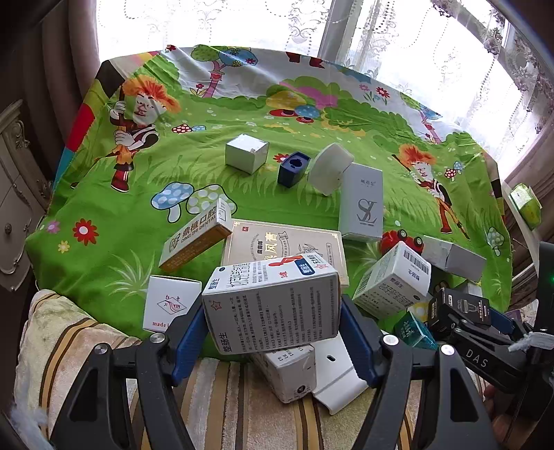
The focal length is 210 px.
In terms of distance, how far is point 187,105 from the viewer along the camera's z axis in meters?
0.338

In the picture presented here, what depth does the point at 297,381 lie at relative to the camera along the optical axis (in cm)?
9.7

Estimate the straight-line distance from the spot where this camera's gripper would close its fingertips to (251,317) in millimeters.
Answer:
36

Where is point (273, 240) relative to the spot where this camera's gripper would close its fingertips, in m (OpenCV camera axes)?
(0.000, -0.034, 0.032)

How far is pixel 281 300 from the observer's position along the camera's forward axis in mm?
96

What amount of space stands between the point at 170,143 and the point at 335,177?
0.251 meters

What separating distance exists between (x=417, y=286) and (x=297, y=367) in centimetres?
11.3

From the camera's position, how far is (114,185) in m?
0.207

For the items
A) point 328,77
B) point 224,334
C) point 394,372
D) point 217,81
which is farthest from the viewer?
point 328,77

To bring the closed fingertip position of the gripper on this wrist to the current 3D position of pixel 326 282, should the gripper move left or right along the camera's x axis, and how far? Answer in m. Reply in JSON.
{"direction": "right", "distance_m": 0.025}

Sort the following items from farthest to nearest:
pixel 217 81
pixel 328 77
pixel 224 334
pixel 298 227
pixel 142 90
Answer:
pixel 328 77 → pixel 217 81 → pixel 142 90 → pixel 298 227 → pixel 224 334

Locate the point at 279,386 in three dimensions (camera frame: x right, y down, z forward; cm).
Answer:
(0.3, 7.9, 9.6)

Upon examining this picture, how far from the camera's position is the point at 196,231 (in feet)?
0.519

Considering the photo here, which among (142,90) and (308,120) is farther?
(308,120)

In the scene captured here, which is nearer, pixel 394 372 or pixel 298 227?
pixel 394 372

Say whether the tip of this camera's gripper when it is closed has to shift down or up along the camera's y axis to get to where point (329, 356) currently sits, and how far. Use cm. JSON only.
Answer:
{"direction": "down", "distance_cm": 4.7}

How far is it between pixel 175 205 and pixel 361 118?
0.455 metres

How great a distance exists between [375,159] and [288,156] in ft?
0.707

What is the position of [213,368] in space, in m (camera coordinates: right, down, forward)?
(-0.040, 0.086, 0.121)

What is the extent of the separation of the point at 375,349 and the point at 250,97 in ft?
1.603

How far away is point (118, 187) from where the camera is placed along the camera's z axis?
21.1 cm

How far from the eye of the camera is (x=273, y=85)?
39.2 cm

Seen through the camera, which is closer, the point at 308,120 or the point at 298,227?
the point at 298,227

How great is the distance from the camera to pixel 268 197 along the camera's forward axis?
25.8cm

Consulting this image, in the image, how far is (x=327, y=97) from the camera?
420mm

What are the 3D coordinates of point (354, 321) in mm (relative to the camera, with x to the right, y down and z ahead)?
(36, 36, 85)

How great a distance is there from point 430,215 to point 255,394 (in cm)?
37.8
